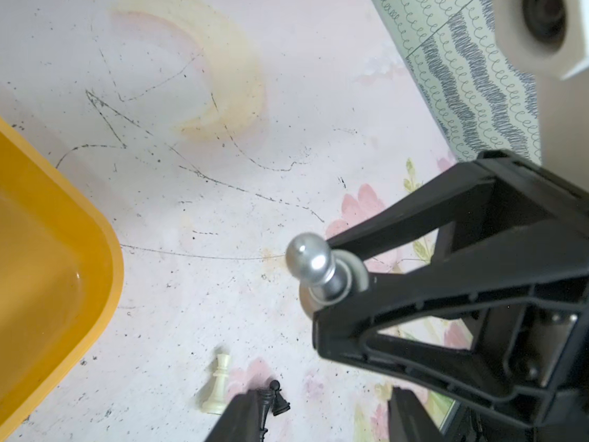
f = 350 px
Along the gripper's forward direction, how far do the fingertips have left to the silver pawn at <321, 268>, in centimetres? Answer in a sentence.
The axial distance from the jaws to the silver pawn at <321, 268> is 2.0cm.
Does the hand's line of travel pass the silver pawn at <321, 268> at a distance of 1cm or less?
nope
